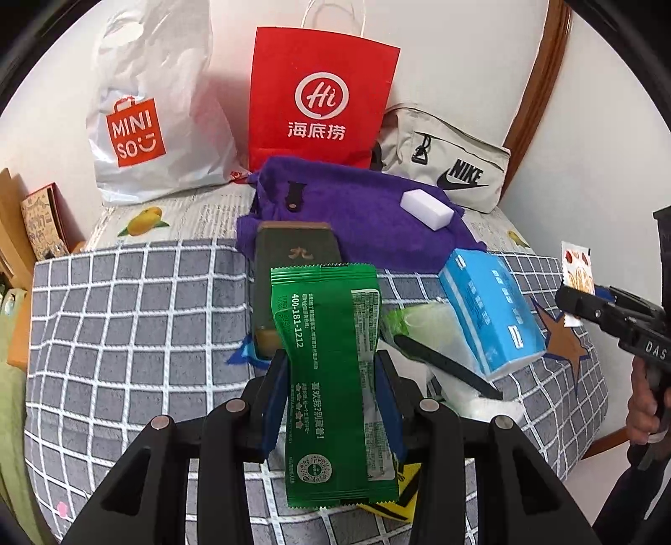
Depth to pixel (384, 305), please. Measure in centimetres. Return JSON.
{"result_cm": 28.5}
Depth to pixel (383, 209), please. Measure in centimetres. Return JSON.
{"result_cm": 40.8}
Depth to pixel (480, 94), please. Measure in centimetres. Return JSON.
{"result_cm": 44.0}
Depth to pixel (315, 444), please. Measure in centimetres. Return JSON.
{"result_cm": 10.4}
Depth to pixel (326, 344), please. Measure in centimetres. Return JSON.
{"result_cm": 11.7}
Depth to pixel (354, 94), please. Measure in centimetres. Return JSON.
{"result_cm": 32.9}
